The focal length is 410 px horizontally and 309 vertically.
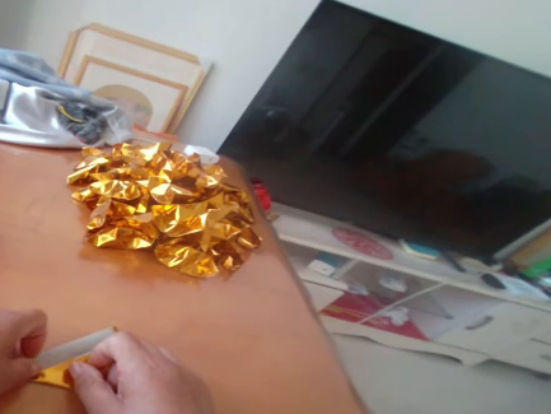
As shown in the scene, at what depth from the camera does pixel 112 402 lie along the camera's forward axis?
0.240m

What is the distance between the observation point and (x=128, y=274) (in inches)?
18.84

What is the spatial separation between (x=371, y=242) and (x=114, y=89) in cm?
124.9

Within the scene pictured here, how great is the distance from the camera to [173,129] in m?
1.535

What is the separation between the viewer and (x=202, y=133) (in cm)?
148.8

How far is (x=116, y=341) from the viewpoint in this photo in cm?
27.6

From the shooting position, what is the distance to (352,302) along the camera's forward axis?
2126 millimetres

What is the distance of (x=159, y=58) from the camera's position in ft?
4.736

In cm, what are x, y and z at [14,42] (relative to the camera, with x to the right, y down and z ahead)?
(-85.8, -76.7, 127.8)

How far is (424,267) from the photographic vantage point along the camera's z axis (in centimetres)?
183.7

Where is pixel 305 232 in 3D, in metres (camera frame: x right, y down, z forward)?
(0.098, 0.127, 1.673)

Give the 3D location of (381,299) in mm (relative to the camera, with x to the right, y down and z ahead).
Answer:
(471, 594, 2210)

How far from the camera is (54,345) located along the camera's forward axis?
0.285 m
